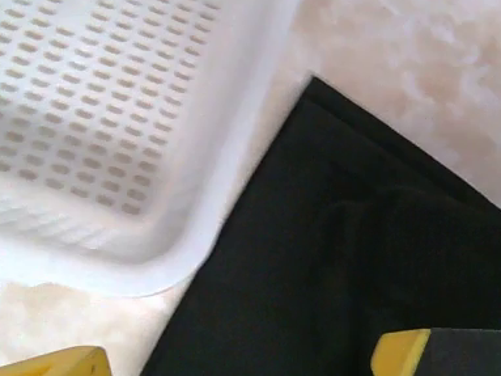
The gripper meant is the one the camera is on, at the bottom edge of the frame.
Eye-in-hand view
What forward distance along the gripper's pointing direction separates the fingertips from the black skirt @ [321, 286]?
About 0.209 metres.
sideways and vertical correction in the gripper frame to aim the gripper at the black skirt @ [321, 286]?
Right: 0.004 metres, then down: 0.138 metres.
